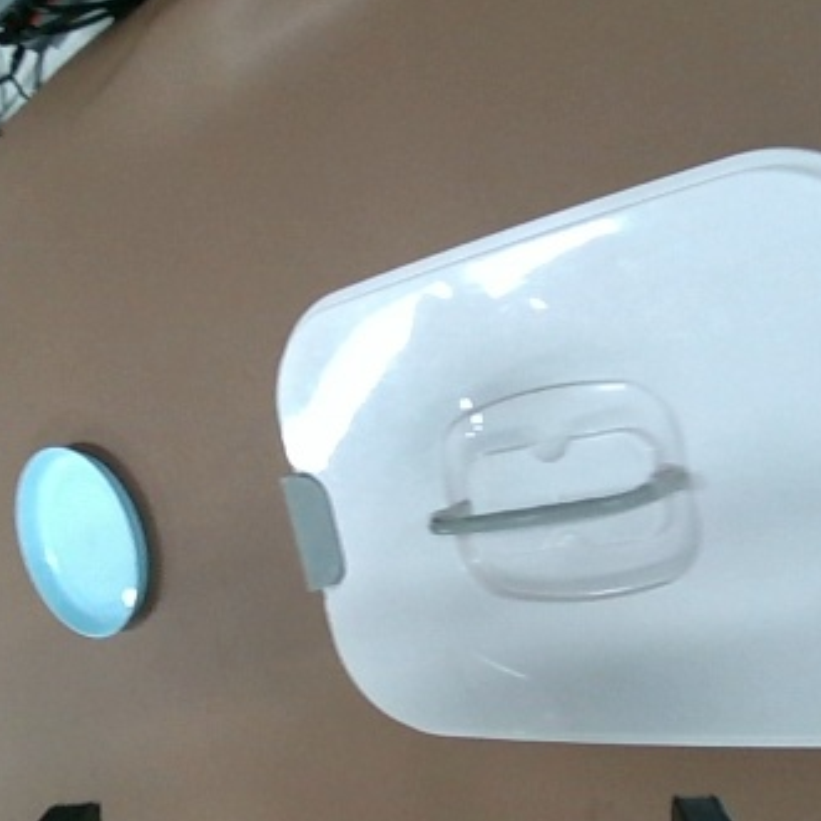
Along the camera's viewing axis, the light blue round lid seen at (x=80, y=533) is 91.2 cm out.
